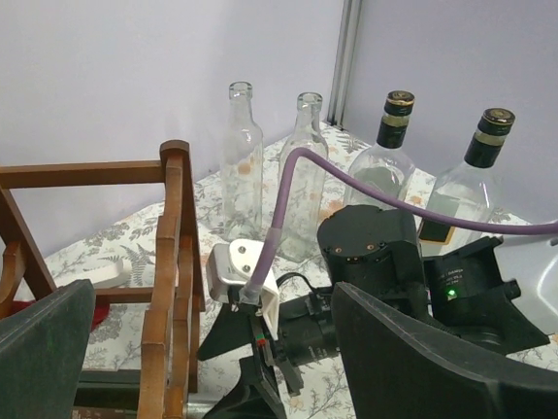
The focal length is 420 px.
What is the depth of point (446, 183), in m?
0.468
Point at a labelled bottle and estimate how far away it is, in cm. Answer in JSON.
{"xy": [243, 151], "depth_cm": 57.3}
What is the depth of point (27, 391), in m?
0.096
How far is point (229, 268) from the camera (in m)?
0.301
